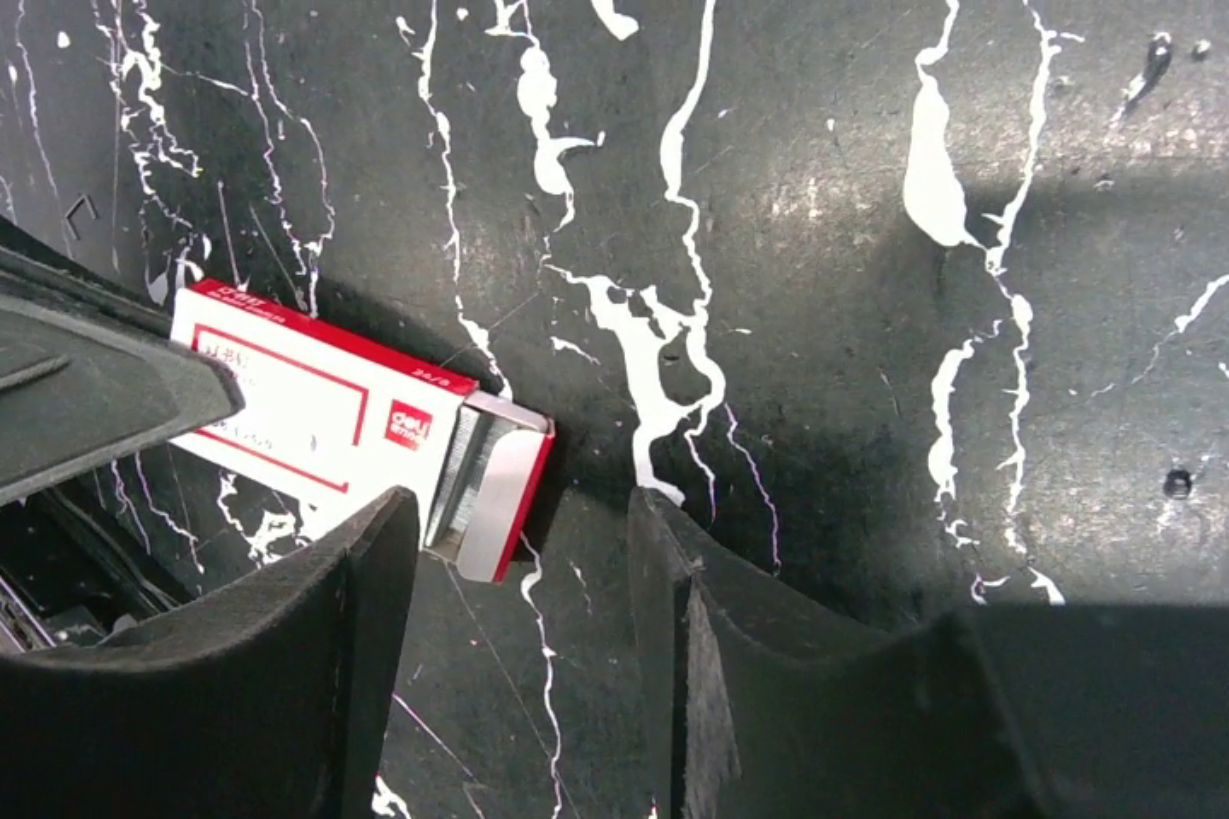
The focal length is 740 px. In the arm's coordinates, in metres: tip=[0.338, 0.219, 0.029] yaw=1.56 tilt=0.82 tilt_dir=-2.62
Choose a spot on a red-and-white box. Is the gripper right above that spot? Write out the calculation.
Red-and-white box: pixel (362, 422)
Going straight down, the gripper lands at: (543, 491)
Gap right in the image ~ -0.037 m
Gap up in the image ~ 0.015 m
Image right, in the arm's axes = (cos(yaw), sin(yaw)) = (cos(1.56), sin(1.56)) = (0.011, 1.000)
Image up, in the arm's axes = (-sin(yaw), cos(yaw)) = (-1.000, 0.011)
Move = gap right * image right + gap up * image up = -0.037 * (0.011, 1.000) + 0.015 * (-1.000, 0.011) = (-0.015, -0.037) m
Target = tip + move = (0.338, 0.219) + (-0.015, -0.037) = (0.323, 0.182) m
Distance to move = sqrt((-0.015)**2 + (-0.037)**2) = 0.040 m
Lined up (within 0.02 m)? 0.040 >= 0.02, so no
